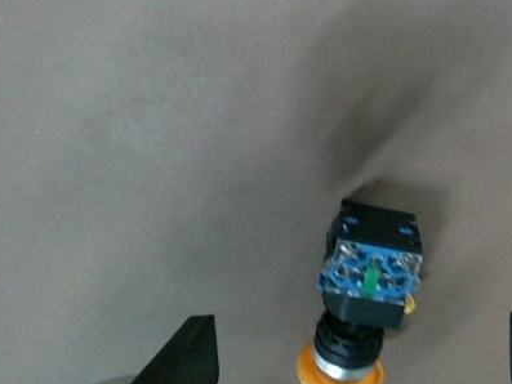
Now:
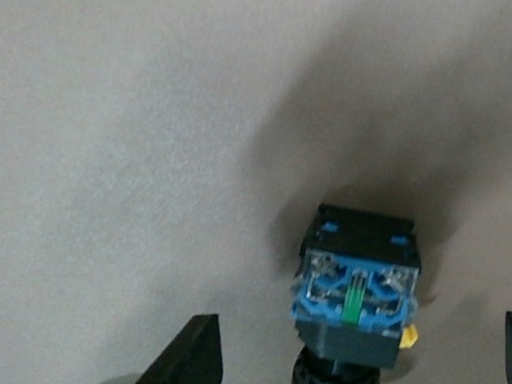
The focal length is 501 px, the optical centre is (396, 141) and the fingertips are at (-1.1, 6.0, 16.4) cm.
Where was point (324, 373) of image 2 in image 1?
[343, 332]
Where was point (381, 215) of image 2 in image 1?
[390, 210]
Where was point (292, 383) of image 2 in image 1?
[315, 338]
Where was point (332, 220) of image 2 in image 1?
[353, 215]
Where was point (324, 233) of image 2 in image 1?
[348, 226]
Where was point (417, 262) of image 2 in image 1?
[420, 249]
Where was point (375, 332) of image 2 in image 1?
[386, 301]
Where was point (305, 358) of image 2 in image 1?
[327, 321]
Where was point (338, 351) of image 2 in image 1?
[357, 315]
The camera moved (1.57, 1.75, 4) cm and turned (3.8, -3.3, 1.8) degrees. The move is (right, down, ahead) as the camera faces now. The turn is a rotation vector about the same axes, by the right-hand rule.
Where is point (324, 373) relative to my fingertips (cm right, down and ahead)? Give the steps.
Same point in image 1: (343, 332)
Lens distortion: small
Corrected for the turn = (343, 332) rotated by (-3.8, 3.3, -1.8) degrees = (378, 371)
Parallax in x = 378 - 324 = 54 px
Pixels from centre = 378 - 396 = -18 px
Depth = (focal length * move right - pixels from centre * move ahead) / parallax = (501 * 1.57 - (-18) * 4) / 54 = (786.57 - (-72)) / 54 = 858.57 / 54 = 15.9 cm
Right of the camera = (x - centre x) * depth / focal length = (324 - 396) * 15.9 / 501 = -2.3 cm
Down from the camera = (y - centre y) * depth / focal length = (373 - 141) * 15.9 / 501 = 7.4 cm
Offset = (right, down, depth) - fingertips = (-2.3, 7.4, 15.9) - (-1.1, 6.0, 16.4) = (-1.2, 1.4, -0.5) cm
Between the fingers? maybe
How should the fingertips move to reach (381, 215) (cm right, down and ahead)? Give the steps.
Same point in image 1: (390, 210)
Lens distortion: small
Corrected for the turn = (390, 210) rotated by (-3.8, 3.3, -1.8) degrees = (422, 244)
Parallax in x = 422 - 381 = 41 px
Pixels from centre = 422 - 396 = 26 px
Depth = (focal length * move right - pixels from centre * move ahead) / parallax = (501 * 1.57 - 26 * 4) / 41 = (786.57 - 104) / 41 = 682.57 / 41 = 16.6 cm
Right of the camera = (x - centre x) * depth / focal length = (381 - 396) * 16.6 / 501 = -0.5 cm
Down from the camera = (y - centre y) * depth / focal length = (215 - 141) * 16.6 / 501 = 2.5 cm
Offset = (right, down, depth) - fingertips = (-0.5, 2.5, 16.6) - (-1.1, 6.0, 16.4) = (0.6, -3.5, 0.2) cm
Between the fingers? no
